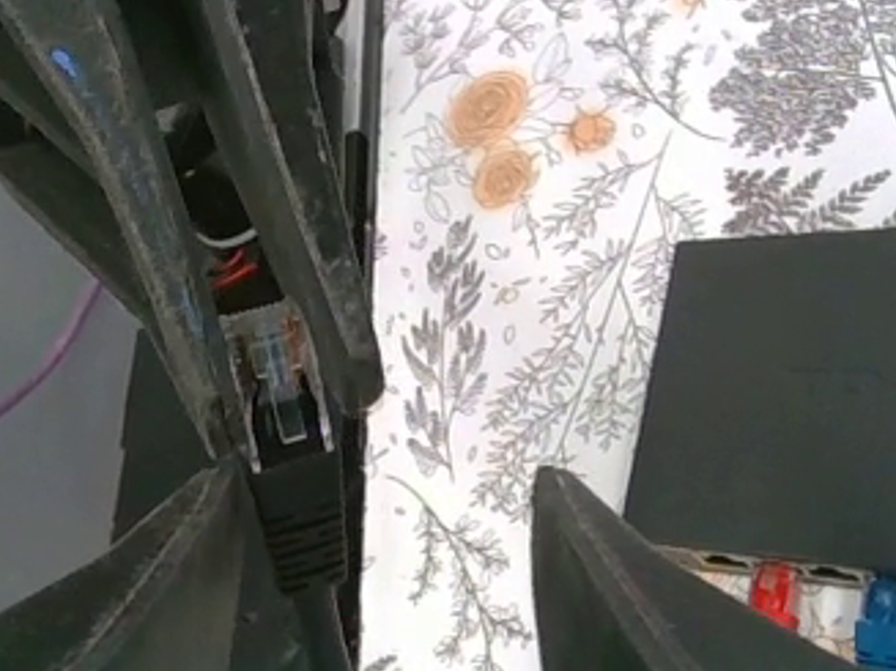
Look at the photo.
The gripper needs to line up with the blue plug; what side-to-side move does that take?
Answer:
123 millimetres right
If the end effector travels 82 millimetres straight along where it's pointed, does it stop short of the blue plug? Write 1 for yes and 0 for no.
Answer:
0
